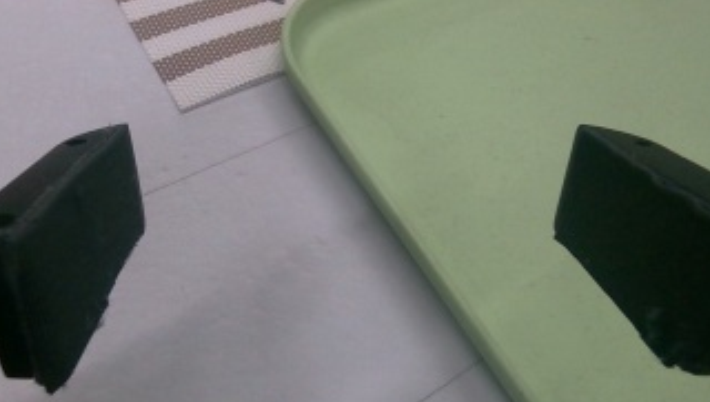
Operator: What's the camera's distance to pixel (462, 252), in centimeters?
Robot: 15.2 cm
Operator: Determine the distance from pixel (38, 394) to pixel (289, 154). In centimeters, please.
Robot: 9.8 cm
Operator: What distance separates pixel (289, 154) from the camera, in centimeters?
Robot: 16.2 cm
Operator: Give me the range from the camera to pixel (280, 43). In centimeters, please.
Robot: 18.4 cm
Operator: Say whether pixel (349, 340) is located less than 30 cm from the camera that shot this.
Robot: yes
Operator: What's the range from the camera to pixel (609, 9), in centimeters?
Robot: 21.4 cm
